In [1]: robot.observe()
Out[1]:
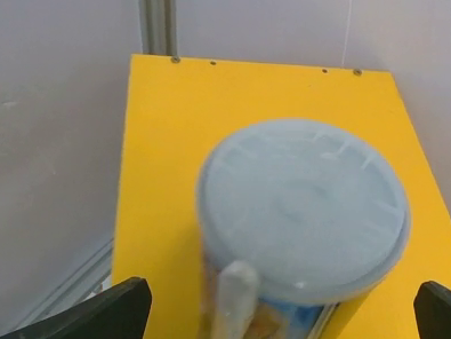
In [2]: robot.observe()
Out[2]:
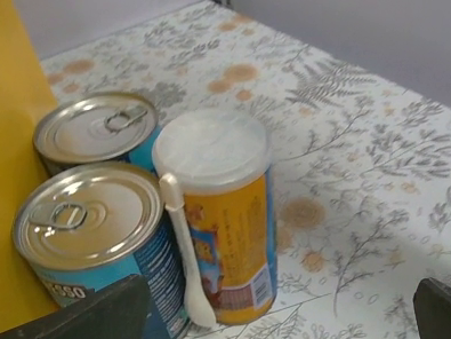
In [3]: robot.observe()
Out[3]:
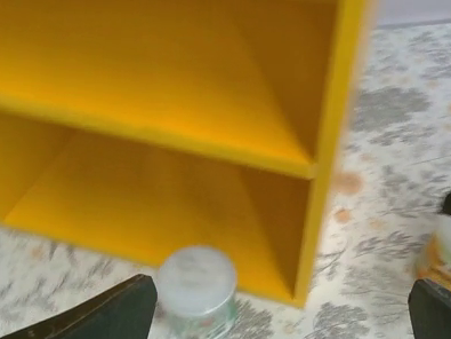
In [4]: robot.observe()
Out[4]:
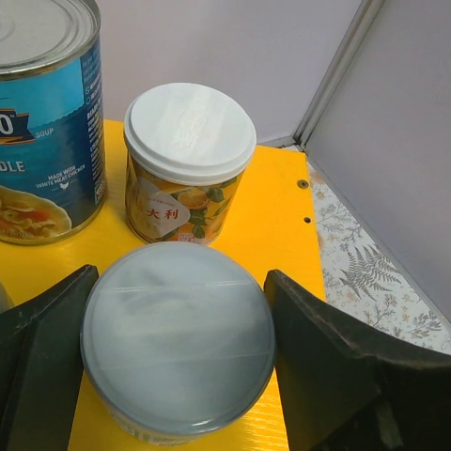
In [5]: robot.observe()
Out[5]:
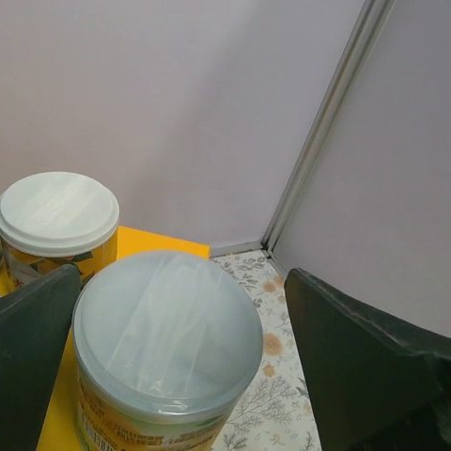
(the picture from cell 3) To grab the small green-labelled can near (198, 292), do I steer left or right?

For alignment with the small green-labelled can near (198, 292), the direction of travel is left.

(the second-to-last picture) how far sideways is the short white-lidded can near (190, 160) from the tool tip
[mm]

Lining my fingers up with the short white-lidded can near (190, 160) takes a sideways move of 5 mm to the right.

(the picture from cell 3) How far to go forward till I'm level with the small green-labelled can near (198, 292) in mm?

Only counting the approach direction, the small green-labelled can near (198, 292) is forward of the fingertip plane by 119 mm.

